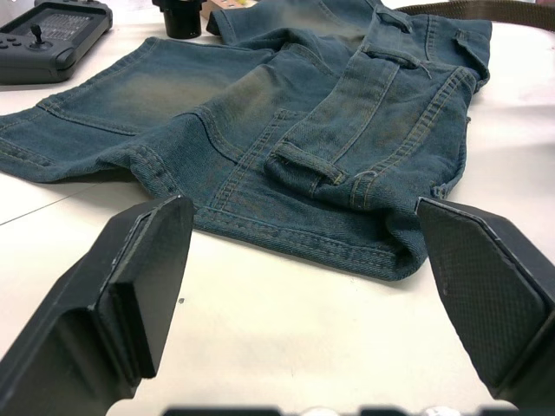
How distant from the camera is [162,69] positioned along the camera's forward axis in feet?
1.162

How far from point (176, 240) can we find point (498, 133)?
11.92 inches

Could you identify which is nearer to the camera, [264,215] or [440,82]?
[264,215]

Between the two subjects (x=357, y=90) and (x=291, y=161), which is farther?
(x=357, y=90)

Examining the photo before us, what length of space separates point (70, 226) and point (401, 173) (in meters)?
0.200

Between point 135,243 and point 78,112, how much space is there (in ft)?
0.891

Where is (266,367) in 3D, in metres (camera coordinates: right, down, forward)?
(-0.004, 0.066, 0.140)

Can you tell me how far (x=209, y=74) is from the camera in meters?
0.346

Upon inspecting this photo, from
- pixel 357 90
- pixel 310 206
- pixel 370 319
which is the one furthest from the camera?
pixel 357 90

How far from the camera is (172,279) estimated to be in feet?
0.257

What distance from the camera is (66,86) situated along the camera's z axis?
329 millimetres

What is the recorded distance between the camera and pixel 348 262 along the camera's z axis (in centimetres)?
18.0

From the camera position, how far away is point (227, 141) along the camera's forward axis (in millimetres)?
248

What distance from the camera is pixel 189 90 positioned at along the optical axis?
31.7 centimetres

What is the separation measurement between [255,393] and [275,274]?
0.058 metres

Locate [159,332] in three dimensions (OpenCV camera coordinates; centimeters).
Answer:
(-2.4, 2.6, 6.9)

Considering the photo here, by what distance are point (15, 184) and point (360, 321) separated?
0.753 ft

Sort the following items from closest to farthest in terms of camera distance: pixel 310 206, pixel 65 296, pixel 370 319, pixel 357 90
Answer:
1. pixel 65 296
2. pixel 370 319
3. pixel 310 206
4. pixel 357 90

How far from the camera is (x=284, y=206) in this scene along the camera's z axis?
0.211 m

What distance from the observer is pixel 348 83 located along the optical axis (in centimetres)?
30.8

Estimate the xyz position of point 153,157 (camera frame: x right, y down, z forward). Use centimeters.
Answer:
(-7.6, -3.1, 21.3)

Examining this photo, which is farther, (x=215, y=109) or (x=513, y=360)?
(x=215, y=109)

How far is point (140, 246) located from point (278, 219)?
139 mm
